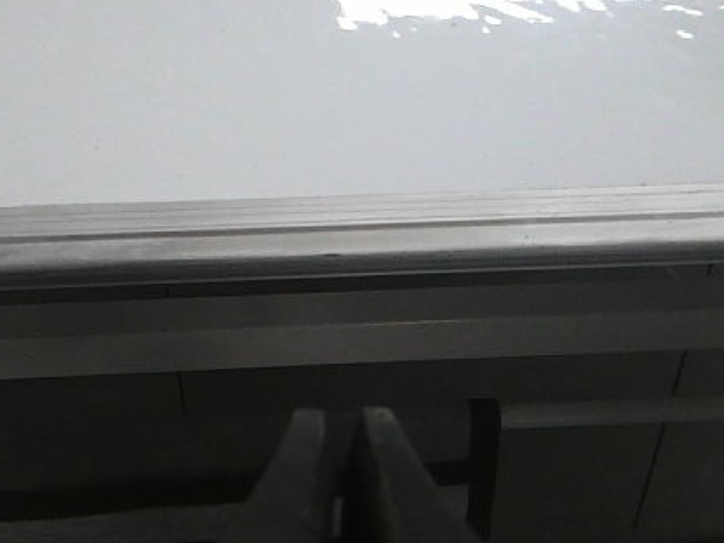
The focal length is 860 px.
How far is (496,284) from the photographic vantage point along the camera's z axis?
9.82 inches

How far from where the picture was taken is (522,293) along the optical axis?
255 millimetres

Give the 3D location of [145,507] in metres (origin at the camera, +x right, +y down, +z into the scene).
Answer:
(-0.089, 0.096, 0.357)

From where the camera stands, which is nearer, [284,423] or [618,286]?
[618,286]

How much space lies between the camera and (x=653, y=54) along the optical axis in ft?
0.837

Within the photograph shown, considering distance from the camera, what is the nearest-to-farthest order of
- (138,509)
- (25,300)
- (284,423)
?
(25,300), (284,423), (138,509)

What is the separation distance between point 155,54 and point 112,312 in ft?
0.249

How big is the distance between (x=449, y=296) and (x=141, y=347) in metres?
0.094

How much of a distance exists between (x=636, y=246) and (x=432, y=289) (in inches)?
2.28

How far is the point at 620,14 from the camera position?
0.257m

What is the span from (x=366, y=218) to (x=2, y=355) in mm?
119

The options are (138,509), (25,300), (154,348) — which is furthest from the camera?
(138,509)

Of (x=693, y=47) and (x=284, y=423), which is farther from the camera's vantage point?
(x=284, y=423)

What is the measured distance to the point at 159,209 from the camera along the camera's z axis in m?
0.239

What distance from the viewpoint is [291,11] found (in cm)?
25.1

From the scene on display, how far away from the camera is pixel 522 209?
0.245 m

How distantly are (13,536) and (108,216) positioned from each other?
19.2cm

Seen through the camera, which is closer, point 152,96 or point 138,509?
point 152,96

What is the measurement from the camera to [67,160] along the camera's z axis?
0.791 ft

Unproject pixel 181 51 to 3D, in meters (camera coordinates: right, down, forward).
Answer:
(-0.053, -0.064, 0.248)

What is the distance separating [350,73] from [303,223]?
0.048 metres

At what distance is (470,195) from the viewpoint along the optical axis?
24.7 centimetres

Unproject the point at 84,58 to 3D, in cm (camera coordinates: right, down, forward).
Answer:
(-8.1, -6.2, 24.6)
